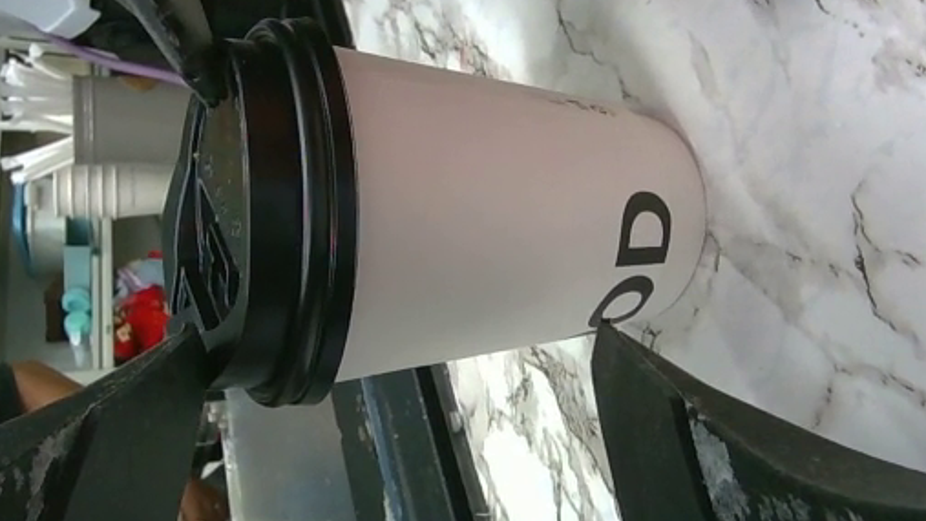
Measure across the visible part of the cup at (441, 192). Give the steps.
True size ≈ 6.8 cm
Edge pixels: (394, 367), (473, 77)
Size in the image = sqrt((473 - 394)^2 + (367 - 77)^2) = 301 px
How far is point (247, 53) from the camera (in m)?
0.14
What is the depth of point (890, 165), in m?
0.14
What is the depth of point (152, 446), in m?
0.12
